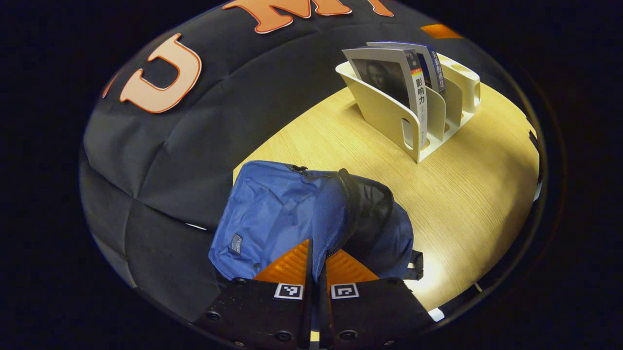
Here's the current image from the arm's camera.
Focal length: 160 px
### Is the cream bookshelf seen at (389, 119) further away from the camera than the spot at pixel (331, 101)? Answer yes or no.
no

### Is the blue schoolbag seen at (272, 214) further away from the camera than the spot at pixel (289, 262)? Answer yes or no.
yes

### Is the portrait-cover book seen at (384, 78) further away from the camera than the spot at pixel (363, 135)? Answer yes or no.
no

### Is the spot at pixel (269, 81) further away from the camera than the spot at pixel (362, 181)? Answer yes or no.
yes

